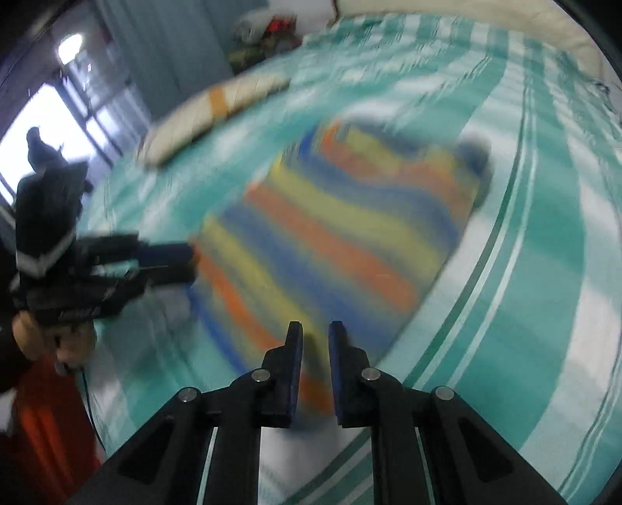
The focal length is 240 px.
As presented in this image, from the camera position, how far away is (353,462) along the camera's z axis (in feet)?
0.305

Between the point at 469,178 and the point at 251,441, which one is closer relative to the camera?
the point at 251,441

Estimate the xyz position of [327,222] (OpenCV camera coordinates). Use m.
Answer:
(0.011, -0.035, 0.190)

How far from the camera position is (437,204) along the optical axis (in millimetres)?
167

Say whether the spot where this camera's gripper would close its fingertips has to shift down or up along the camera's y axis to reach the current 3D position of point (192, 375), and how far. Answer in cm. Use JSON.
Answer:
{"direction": "down", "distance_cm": 4.2}

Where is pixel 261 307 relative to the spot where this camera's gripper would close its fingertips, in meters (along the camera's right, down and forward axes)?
(-0.037, -0.008, 0.033)

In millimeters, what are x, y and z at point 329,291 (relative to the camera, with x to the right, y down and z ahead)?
(10, 16, 156)

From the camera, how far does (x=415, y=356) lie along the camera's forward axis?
119 millimetres

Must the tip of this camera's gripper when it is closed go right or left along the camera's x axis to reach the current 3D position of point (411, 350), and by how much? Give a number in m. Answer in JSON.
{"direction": "right", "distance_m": 0.055}

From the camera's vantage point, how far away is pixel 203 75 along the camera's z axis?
1248mm

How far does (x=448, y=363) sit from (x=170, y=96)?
81.82 inches

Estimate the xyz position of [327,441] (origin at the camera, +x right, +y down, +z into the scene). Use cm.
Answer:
(0.8, 9.6, 10.5)

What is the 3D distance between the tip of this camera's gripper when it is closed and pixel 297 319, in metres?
0.024

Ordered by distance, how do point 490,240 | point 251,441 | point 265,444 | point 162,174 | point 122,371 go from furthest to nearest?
point 162,174, point 122,371, point 490,240, point 265,444, point 251,441

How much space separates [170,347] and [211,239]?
10.8 cm

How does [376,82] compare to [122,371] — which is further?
[376,82]

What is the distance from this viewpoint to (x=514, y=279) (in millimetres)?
116

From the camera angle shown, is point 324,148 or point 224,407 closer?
point 224,407

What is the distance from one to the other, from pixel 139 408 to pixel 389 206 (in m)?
0.273

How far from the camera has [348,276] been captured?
158 mm

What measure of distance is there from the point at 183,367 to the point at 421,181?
0.247 metres

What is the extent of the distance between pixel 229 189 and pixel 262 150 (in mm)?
77

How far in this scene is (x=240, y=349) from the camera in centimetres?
14.8

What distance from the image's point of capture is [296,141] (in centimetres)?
27.5

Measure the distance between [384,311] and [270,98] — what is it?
1.685 feet

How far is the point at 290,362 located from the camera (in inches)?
3.58

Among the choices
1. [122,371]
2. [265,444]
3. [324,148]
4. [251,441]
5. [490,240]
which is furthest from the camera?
[324,148]
